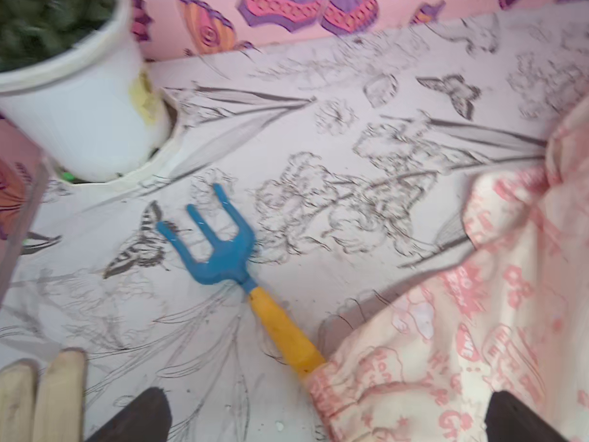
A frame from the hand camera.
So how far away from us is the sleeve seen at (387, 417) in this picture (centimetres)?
20.8 cm

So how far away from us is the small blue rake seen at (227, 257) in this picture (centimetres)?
32.6 cm

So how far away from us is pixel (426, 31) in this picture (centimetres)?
48.4 cm

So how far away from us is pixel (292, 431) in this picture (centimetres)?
24.7 cm

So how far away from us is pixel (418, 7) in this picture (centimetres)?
49.4 cm

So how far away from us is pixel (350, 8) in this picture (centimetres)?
49.8 cm

